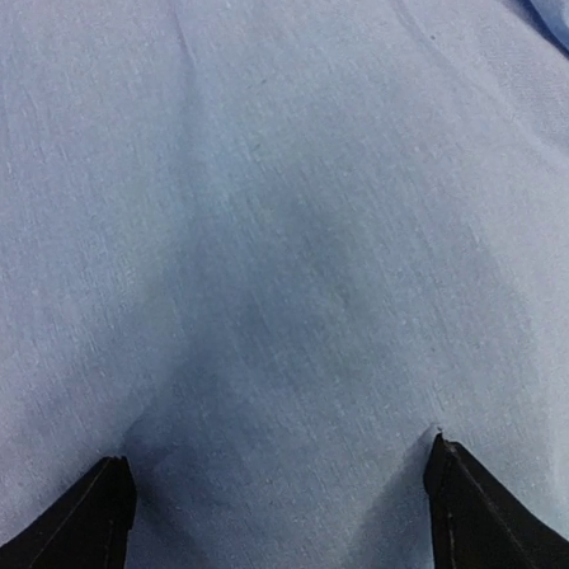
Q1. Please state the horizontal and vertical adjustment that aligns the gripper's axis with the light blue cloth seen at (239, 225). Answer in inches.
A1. left: 0.3 in and up: 1.9 in

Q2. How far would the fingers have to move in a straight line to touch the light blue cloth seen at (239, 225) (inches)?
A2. 2.5 in

